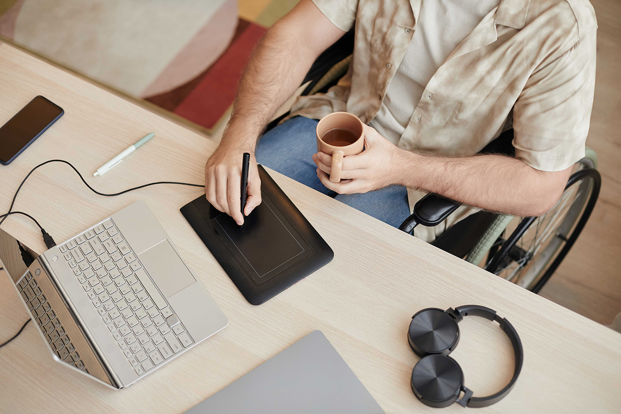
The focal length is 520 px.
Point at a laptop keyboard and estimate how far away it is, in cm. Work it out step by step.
Location: (125, 297)
Endpoints: (83, 233), (167, 359)
Size in pixels = sqrt((167 - 83)^2 + (359 - 233)^2) = 151 px
Real size ≈ 25.9 cm
Depth = focal length * real size / size in pixels = 520 * 25.9 / 151 = 89.2 cm
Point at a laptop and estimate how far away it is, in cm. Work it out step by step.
Location: (118, 299)
Endpoints: (17, 283), (226, 318)
Size in pixels = sqrt((226 - 17)^2 + (318 - 283)^2) = 212 px
Real size ≈ 36.1 cm
Depth = focal length * real size / size in pixels = 520 * 36.1 / 212 = 88.5 cm
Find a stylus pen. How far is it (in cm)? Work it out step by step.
Location: (244, 181)
Endpoints: (241, 227), (246, 152)
Size in pixels = sqrt((246 - 241)^2 + (227 - 152)^2) = 75 px
Real size ≈ 13.6 cm
Depth = focal length * real size / size in pixels = 520 * 13.6 / 75 = 94.3 cm
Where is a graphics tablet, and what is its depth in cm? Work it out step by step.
Location: (261, 242)
Endpoints: (181, 211), (323, 264)
Size in pixels = sqrt((323 - 181)^2 + (264 - 211)^2) = 152 px
Real size ≈ 27.7 cm
Depth = focal length * real size / size in pixels = 520 * 27.7 / 152 = 94.8 cm
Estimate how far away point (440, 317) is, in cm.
86.1
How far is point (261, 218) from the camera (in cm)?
98.0
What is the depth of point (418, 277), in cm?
92.1
